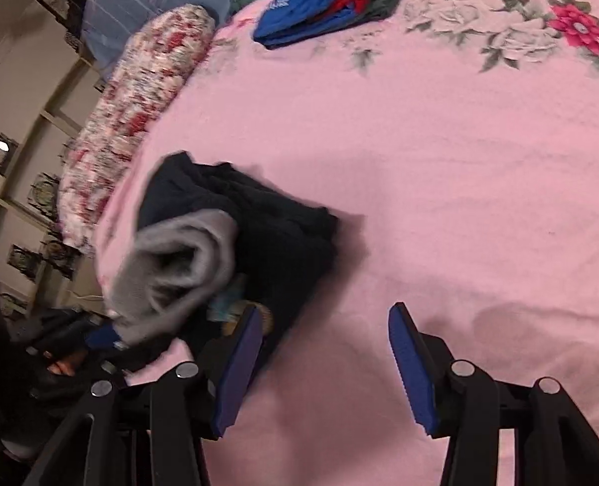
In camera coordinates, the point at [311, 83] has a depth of 13.7 inches.
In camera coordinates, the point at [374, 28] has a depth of 12.7 inches.
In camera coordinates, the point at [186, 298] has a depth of 6.9 inches.
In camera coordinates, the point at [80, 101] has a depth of 78.8 inches.
